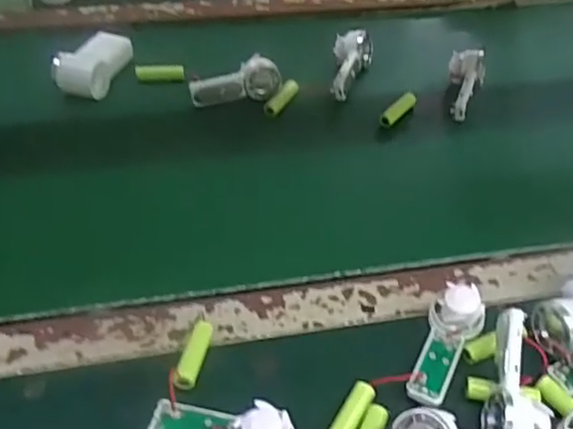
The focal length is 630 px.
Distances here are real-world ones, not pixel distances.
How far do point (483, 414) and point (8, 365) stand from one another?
0.331 m

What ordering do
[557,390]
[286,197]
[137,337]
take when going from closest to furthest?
[557,390]
[137,337]
[286,197]

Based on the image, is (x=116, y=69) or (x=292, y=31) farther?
(x=292, y=31)

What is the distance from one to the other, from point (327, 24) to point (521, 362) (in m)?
0.489

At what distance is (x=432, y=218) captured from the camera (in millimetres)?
621

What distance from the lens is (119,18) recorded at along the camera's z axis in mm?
754

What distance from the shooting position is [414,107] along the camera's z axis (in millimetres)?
659

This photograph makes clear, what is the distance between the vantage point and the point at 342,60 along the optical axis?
0.674m

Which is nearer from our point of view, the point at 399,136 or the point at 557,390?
the point at 557,390

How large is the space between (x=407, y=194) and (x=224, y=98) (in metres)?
0.210

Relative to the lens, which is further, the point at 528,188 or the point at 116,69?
the point at 116,69

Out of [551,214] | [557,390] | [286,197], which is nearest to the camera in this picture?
[557,390]

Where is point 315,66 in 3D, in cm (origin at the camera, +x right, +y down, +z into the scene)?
(3.3, -16.5, 70.0)

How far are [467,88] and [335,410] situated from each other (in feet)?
1.205

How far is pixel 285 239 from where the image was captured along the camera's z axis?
643mm

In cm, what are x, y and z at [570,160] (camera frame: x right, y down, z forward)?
(27.5, -5.3, 59.3)

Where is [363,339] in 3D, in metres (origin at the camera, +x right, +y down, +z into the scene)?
(0.058, 0.093, 0.466)

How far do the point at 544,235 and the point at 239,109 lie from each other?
1.088 ft

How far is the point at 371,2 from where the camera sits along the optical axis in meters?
0.777

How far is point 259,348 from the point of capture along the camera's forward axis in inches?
18.33

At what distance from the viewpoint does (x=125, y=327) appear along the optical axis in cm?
47.8

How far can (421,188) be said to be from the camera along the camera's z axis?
62.9cm

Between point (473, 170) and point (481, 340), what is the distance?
227mm
